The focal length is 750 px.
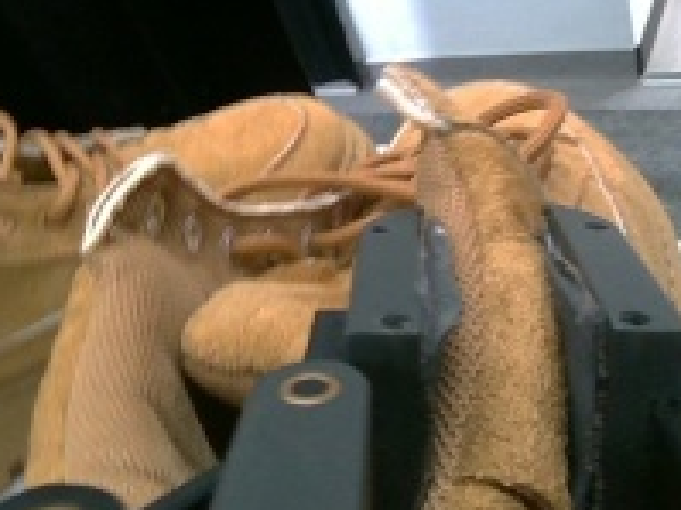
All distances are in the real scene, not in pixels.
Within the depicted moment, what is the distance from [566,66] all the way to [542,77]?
6.7 centimetres

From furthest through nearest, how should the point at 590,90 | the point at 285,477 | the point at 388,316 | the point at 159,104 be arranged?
1. the point at 590,90
2. the point at 159,104
3. the point at 388,316
4. the point at 285,477

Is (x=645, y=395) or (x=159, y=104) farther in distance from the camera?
(x=159, y=104)

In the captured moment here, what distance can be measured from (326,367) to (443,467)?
2.0 cm

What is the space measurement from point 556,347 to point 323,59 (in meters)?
1.931

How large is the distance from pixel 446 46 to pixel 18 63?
3.238 feet

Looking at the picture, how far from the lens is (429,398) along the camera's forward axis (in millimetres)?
87

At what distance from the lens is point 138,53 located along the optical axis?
57.12 inches

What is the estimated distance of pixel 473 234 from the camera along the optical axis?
10.6 cm

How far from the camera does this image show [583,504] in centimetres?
8.2

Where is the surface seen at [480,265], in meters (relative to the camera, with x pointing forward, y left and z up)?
(0.098, -0.019, -0.001)

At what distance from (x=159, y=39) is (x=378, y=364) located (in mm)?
1480

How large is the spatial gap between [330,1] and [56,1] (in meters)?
0.697

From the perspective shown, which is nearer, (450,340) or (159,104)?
(450,340)

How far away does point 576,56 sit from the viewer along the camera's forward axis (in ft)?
5.583

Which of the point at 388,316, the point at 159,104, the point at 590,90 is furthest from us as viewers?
the point at 590,90

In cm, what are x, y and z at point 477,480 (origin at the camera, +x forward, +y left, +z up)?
(8.1, -1.5, -2.5)

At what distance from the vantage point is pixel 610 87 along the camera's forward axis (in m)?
1.660

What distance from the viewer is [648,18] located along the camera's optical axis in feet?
5.497

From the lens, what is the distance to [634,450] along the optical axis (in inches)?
3.11

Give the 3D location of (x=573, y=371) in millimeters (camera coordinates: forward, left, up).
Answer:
(85, -27, -14)

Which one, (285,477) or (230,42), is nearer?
(285,477)

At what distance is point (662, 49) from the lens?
169.1 centimetres
